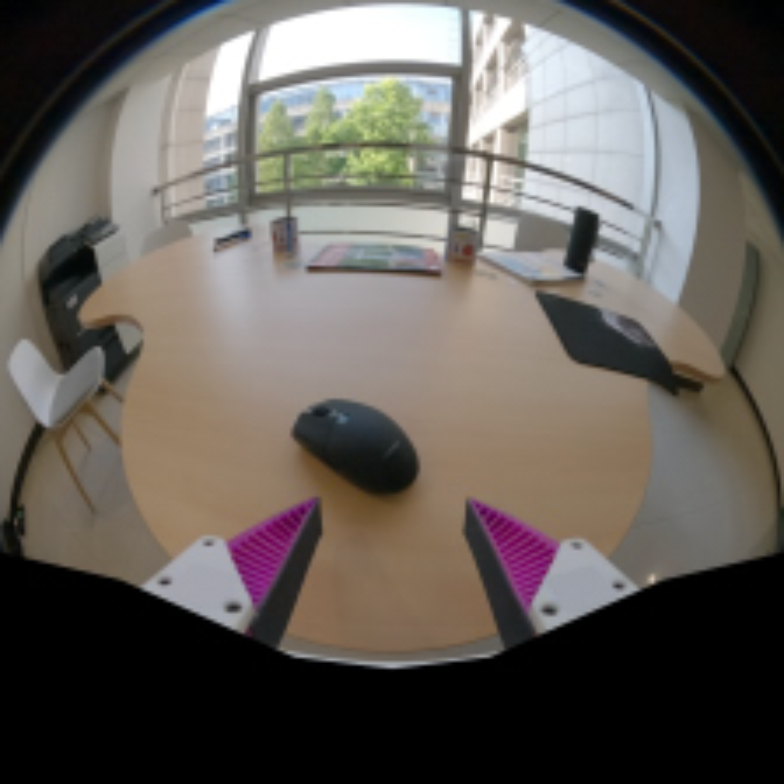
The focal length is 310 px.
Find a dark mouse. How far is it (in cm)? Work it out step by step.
Position in the image: (362, 442)
Edges: (338, 472), (382, 413)
Apparent size = sqrt((382 - 338)^2 + (472 - 413)^2) = 74 px
Physical size: about 5.6 cm
Depth = focal length * physical size / apparent size = 310 * 5.6 / 74 = 23.5 cm
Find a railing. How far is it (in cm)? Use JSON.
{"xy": [495, 194], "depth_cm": 158.1}
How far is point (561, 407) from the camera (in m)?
0.305
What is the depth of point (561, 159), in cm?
156.8
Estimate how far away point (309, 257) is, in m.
0.639
